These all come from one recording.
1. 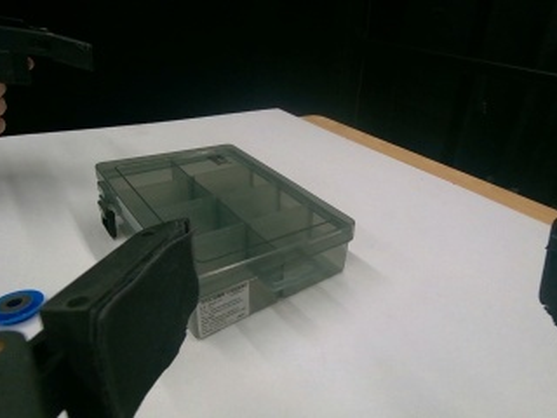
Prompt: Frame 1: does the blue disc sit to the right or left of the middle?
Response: Left

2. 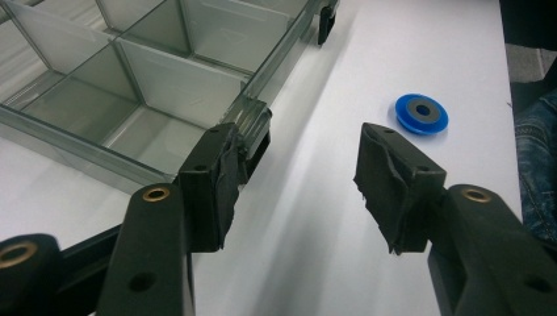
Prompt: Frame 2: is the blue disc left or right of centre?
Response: Right

